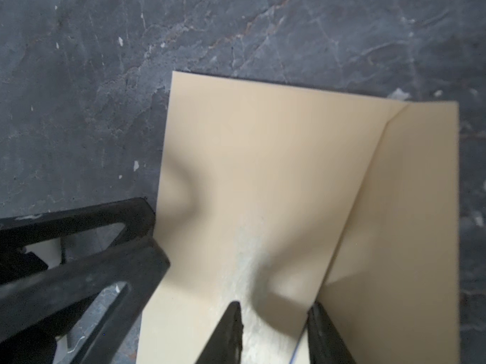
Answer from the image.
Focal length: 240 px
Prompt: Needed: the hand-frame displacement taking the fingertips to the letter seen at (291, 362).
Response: Right by 0.9 cm, down by 3.4 cm, forward by 0.1 cm.

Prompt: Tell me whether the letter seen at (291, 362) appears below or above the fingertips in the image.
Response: Below.

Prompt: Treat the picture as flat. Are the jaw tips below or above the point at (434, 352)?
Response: Above.

